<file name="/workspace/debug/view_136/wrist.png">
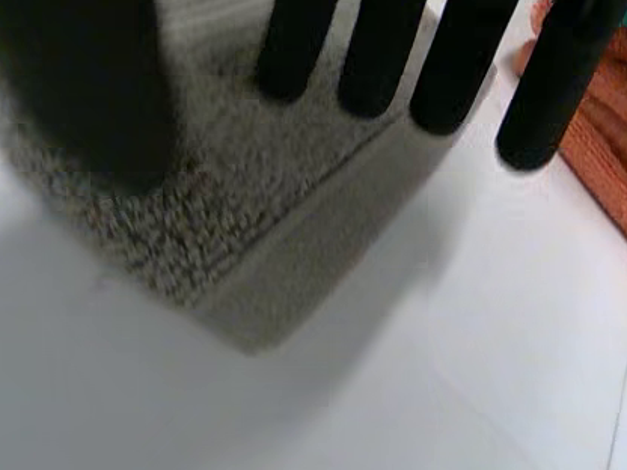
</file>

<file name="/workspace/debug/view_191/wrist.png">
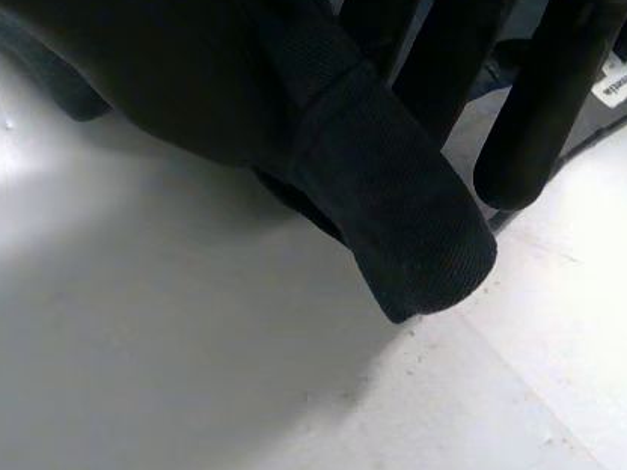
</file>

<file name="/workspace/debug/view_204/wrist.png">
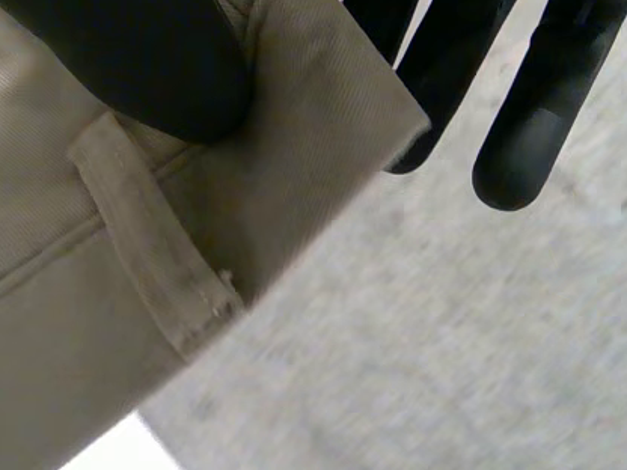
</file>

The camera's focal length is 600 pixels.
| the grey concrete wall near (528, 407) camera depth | 669 mm |
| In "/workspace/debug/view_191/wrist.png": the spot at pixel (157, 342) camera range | 132 mm |
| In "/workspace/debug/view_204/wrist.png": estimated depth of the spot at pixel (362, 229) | 707 mm |
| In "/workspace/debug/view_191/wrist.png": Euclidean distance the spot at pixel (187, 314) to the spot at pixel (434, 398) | 67 mm |
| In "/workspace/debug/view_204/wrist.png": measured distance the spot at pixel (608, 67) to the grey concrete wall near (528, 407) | 394 mm |
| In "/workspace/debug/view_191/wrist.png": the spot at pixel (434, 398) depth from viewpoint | 156 mm |
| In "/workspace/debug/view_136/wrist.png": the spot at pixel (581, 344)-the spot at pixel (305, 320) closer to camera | the spot at pixel (305, 320) |
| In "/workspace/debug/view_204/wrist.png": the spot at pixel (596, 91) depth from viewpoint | 653 mm |
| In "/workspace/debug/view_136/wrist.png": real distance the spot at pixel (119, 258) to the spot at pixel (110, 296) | 9 mm |
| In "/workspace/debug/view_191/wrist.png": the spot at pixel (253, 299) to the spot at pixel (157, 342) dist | 27 mm |
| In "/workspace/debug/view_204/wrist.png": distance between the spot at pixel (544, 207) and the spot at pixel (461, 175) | 99 mm |
